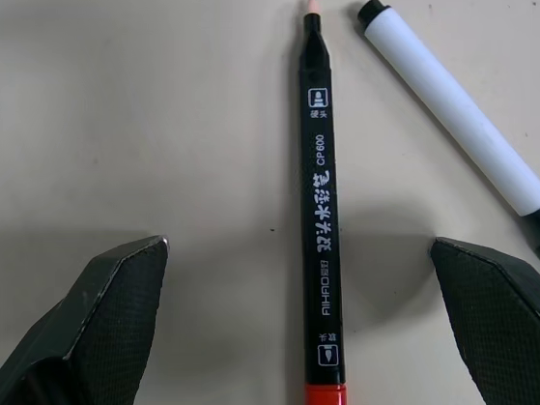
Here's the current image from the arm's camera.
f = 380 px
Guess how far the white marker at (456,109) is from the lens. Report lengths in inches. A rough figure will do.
Around 4 in.
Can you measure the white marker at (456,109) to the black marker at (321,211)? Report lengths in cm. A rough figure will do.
Somewhere around 5 cm.
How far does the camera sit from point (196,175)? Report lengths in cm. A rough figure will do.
The camera is 11 cm from point (196,175).
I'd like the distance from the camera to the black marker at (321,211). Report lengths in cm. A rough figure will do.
I'd estimate 10 cm.
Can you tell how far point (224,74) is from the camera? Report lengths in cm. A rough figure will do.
The depth is 11 cm.
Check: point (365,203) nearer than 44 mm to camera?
no
